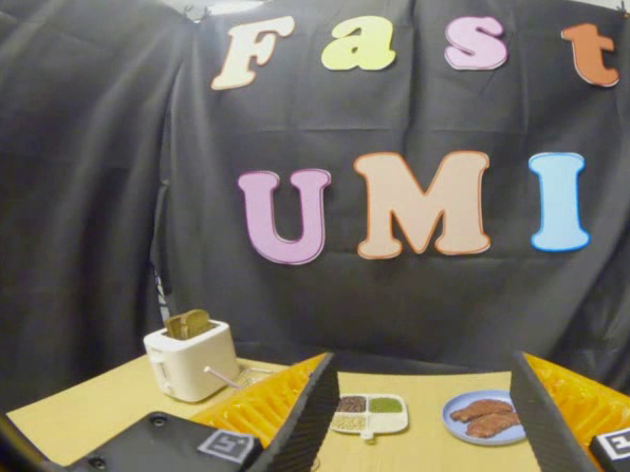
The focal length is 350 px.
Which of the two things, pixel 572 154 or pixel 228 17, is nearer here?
pixel 572 154

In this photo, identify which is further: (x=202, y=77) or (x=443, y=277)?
(x=202, y=77)

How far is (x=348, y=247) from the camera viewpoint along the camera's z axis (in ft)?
3.057

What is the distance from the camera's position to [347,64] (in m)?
0.903

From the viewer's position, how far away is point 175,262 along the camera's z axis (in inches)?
46.69

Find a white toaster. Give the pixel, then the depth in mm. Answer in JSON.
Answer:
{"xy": [191, 358], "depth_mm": 661}

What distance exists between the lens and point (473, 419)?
513 mm

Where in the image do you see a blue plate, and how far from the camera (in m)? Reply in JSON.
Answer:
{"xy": [477, 440], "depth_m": 0.442}

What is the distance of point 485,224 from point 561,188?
0.773 feet

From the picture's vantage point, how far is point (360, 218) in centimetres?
91.2

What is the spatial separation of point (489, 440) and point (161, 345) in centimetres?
65.7

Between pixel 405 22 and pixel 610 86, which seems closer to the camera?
pixel 610 86

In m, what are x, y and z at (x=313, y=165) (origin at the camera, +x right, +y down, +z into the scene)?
(-0.011, -0.223, 0.954)

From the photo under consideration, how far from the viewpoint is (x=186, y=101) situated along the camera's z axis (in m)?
1.121

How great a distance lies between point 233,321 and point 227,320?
22 millimetres

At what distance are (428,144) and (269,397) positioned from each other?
0.854 meters

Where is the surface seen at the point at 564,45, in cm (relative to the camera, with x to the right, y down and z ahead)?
(66.2, -65.0, 66.0)

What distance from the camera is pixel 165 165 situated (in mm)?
1177

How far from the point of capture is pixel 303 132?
3.150 ft
